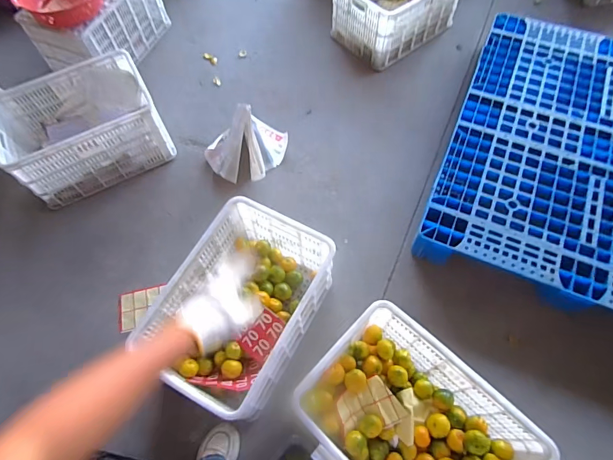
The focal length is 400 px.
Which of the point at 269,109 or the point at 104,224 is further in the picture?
the point at 269,109

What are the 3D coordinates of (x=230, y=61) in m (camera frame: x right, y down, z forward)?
(-0.358, -0.796, 1.892)

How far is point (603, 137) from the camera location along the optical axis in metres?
1.500

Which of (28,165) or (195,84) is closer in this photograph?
(28,165)

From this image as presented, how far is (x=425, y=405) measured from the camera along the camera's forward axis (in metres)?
1.172

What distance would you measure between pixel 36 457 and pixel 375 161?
1461mm

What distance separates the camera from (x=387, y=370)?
1143 mm

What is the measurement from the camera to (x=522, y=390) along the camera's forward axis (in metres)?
1.426

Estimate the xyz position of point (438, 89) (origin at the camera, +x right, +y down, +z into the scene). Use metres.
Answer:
(0.588, -0.623, 1.781)

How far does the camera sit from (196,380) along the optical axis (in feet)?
3.834

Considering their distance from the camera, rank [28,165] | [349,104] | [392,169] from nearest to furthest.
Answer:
1. [28,165]
2. [392,169]
3. [349,104]

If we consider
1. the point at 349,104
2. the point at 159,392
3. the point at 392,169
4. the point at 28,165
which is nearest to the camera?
the point at 159,392

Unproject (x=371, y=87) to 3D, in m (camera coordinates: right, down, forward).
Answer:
(0.298, -0.656, 1.846)

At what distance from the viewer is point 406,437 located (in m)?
1.084

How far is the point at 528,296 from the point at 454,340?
0.289 m

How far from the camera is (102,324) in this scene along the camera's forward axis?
1.428 metres

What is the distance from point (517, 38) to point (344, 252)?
1.259 meters

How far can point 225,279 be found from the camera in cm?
57.3

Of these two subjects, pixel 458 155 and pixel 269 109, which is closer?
pixel 458 155

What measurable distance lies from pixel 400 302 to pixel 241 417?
64.7cm

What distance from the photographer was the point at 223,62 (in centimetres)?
188.5

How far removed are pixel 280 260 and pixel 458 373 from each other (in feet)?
2.107

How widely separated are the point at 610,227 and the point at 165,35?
81.60 inches
